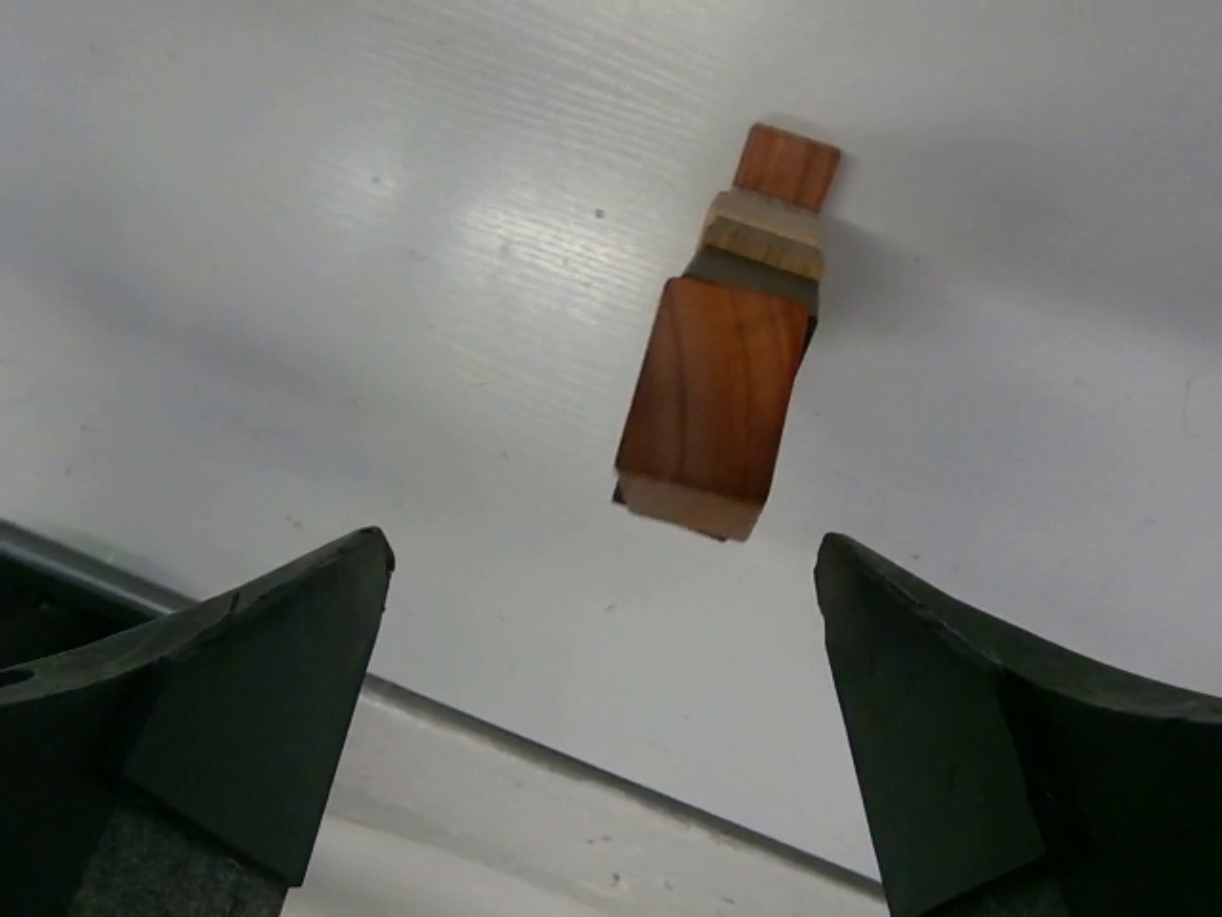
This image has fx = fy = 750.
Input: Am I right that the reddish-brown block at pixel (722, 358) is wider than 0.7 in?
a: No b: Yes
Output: b
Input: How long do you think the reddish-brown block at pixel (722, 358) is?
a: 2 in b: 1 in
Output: a
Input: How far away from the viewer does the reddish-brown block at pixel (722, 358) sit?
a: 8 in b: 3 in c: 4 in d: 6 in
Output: d
